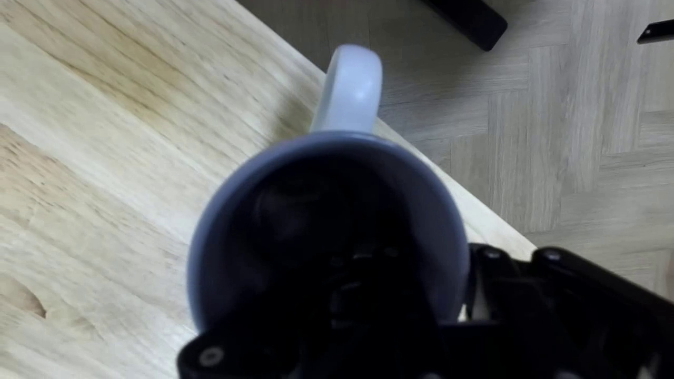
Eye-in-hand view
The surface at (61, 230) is 0.00 m above the table.
